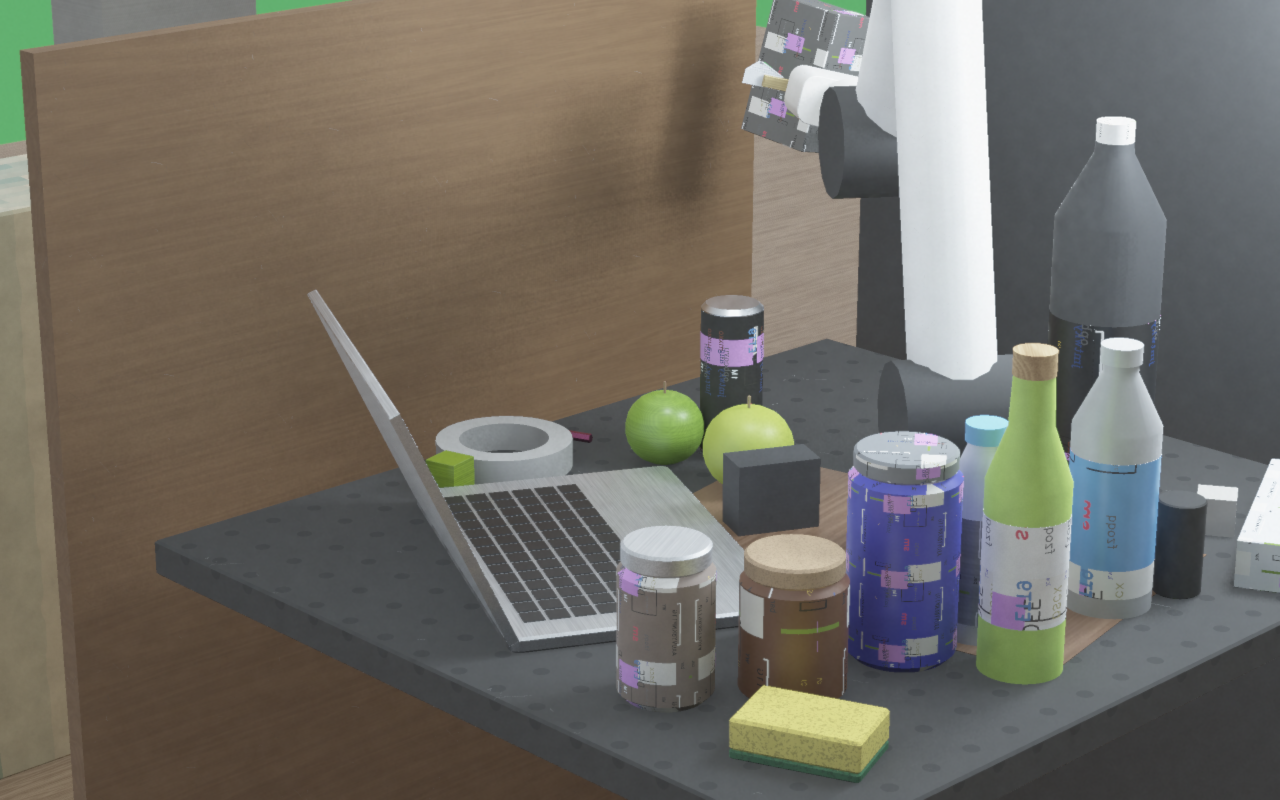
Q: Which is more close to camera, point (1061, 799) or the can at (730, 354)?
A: can at (730, 354)
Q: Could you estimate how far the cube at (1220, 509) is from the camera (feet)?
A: 6.8
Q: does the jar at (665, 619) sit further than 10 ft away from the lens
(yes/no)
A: No.
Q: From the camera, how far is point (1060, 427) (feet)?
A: 7.0
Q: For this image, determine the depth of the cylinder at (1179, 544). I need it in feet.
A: 6.4
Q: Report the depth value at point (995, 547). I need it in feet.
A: 5.9
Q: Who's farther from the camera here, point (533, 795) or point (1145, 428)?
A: point (533, 795)
